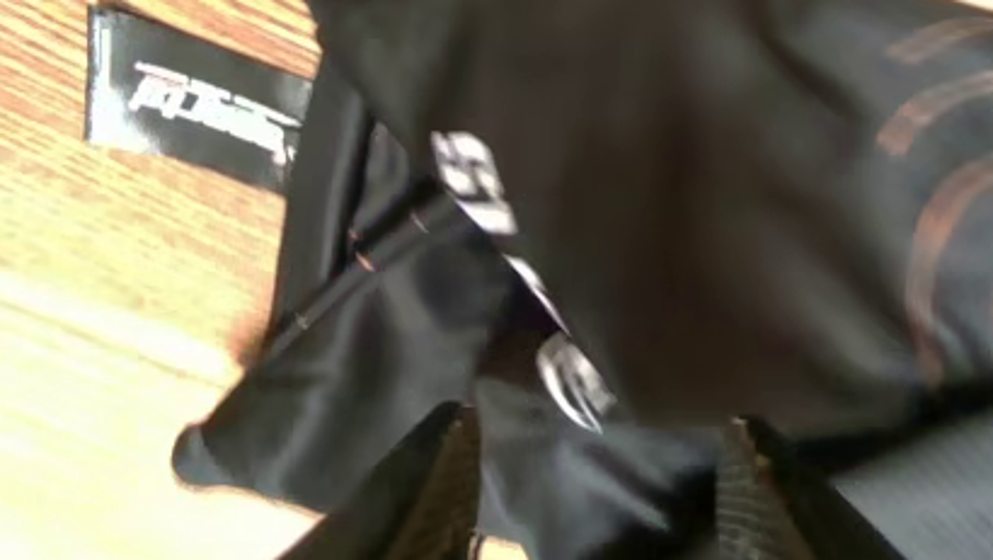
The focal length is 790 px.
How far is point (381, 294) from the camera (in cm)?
16.9
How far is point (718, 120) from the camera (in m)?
0.133
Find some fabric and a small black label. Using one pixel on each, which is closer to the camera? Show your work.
Fabric: at (848, 200), depth ≈ 13.4 cm
Small black label: at (192, 103), depth ≈ 15.9 cm
Comparison: 13.4 < 15.9
Closer to the camera: fabric
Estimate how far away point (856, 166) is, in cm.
13.3
